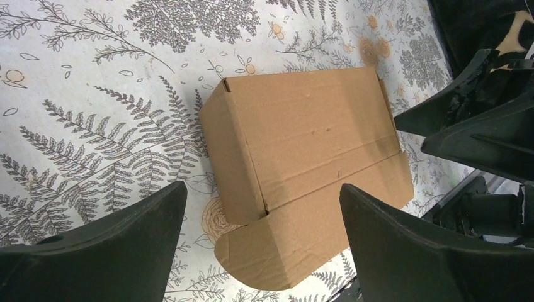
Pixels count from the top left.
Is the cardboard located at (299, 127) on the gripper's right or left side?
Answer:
Right
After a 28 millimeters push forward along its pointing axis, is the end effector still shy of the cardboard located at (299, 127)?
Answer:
Yes
